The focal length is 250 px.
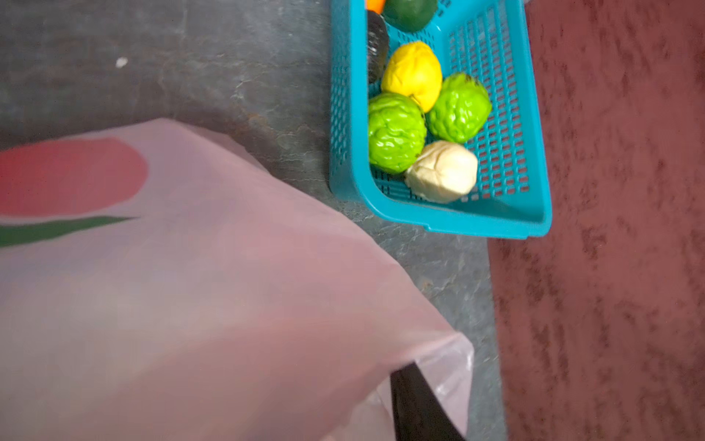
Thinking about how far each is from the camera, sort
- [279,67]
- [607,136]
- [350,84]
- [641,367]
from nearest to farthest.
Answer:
[350,84] < [279,67] < [641,367] < [607,136]

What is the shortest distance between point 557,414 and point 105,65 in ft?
2.05

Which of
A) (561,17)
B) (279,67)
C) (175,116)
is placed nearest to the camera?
(175,116)

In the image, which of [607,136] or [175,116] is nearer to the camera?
[175,116]

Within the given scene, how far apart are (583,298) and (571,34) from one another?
1.195 feet

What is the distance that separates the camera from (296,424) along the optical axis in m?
0.07

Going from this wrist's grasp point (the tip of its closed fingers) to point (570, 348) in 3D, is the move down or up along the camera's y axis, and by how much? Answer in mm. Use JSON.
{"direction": "down", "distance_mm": 127}

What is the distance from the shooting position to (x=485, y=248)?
0.39m

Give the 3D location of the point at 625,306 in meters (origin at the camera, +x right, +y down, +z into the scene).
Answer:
(0.342, 0.107, 0.305)

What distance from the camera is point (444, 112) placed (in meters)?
0.30

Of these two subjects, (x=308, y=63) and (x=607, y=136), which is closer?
(x=308, y=63)

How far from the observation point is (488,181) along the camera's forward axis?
0.32m

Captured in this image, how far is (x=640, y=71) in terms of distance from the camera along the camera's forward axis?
1.014 feet

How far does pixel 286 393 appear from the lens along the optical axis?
2.68 inches

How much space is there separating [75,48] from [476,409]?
51.8 centimetres

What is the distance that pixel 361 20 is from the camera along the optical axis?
16.7 cm

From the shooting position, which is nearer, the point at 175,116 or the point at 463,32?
the point at 175,116

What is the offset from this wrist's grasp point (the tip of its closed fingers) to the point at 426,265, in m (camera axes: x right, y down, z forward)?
(0.099, 0.011, 0.219)

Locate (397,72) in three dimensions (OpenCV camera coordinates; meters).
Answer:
(0.053, -0.142, 0.267)

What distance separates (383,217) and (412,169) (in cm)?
14.0

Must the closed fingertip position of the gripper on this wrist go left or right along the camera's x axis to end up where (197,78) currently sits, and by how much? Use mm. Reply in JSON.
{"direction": "left", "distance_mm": 126}

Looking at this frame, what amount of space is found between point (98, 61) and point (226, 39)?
95 mm

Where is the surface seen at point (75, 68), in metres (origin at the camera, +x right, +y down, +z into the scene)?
(-0.187, -0.093, 0.169)

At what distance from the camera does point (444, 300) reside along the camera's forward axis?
32.2cm

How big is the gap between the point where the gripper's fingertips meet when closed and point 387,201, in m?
0.09

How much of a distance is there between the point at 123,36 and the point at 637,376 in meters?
0.60

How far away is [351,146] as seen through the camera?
149 mm
